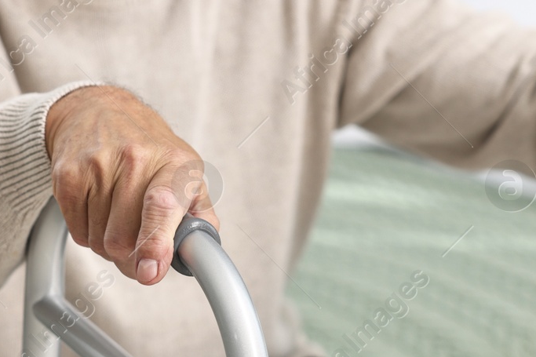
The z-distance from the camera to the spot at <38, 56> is 1.6 meters.
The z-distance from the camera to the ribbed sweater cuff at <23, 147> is 1.2 meters.
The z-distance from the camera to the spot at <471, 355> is 1.9 meters.
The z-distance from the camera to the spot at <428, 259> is 2.2 meters.
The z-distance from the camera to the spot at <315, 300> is 2.0 meters.
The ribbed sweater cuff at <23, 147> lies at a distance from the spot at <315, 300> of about 0.8 meters.
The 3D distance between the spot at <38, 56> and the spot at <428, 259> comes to 0.7 meters.
